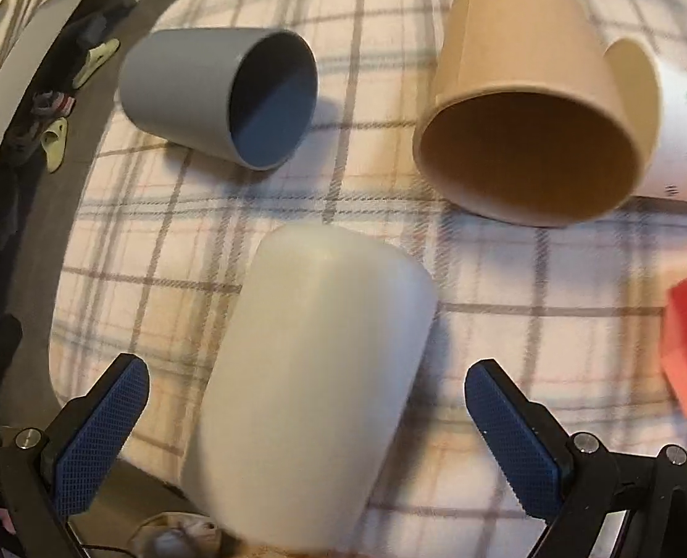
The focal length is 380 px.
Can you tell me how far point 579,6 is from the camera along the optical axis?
0.353 ft

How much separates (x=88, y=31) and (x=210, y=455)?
1819 mm

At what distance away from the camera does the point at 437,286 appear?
0.548ft

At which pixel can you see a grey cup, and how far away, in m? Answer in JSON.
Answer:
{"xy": [216, 99], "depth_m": 0.140}

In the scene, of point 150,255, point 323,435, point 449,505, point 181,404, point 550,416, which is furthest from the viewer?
point 150,255

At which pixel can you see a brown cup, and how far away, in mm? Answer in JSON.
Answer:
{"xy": [531, 106], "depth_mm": 163}

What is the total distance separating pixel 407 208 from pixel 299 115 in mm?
81

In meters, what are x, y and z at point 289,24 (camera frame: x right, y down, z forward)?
(-0.034, -0.177, 0.221)

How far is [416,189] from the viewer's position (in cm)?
17.8

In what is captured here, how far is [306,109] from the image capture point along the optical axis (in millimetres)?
195

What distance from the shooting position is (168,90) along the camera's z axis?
15.3 cm

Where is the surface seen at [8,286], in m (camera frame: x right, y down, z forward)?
(-1.211, 0.057, 0.992)

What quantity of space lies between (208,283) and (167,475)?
11.4 cm

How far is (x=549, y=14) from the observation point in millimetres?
97

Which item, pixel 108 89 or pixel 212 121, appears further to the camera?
pixel 108 89

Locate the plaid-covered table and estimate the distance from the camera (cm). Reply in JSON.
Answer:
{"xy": [494, 328], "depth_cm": 15.7}

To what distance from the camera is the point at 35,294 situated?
937 mm

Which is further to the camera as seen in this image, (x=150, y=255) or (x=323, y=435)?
(x=150, y=255)

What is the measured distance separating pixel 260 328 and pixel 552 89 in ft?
0.366

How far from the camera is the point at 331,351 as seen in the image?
0.367 ft
